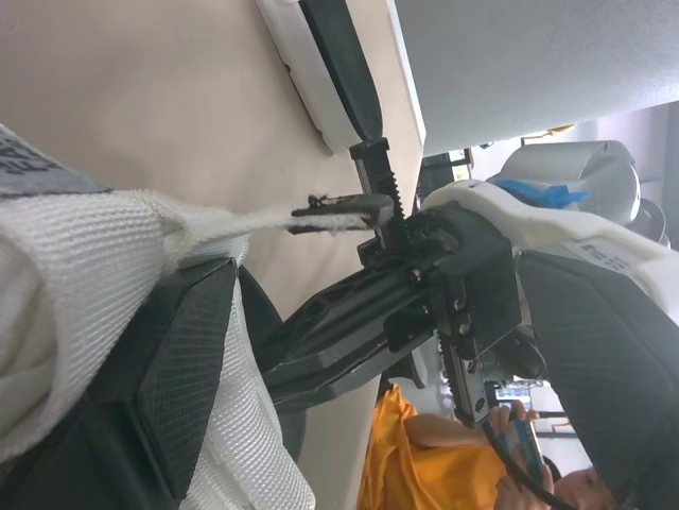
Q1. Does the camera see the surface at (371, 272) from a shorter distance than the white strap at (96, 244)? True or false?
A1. False.

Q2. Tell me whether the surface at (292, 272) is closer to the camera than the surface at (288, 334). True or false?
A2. False.

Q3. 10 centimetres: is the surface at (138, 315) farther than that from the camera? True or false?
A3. False.

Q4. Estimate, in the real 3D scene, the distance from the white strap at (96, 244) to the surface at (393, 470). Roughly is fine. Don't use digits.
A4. One hundred three centimetres.

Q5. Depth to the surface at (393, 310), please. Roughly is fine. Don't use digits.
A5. Fourteen centimetres.

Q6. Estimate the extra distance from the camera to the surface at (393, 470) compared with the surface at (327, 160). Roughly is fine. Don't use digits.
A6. Sixty-six centimetres.

